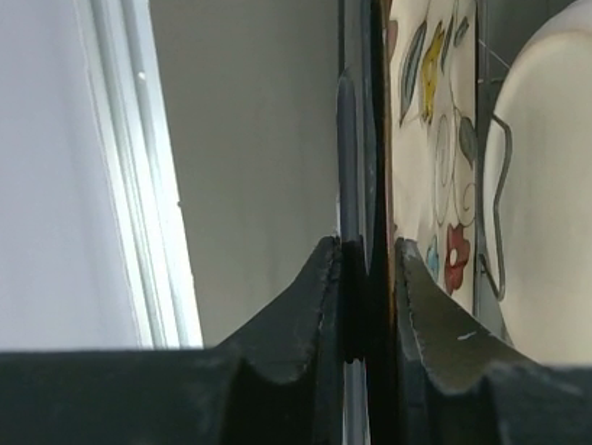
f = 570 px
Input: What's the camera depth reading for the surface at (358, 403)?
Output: About 112mm
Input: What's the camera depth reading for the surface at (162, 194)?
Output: About 401mm
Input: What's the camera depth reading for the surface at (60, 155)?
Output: About 394mm
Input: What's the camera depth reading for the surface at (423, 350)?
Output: About 78mm
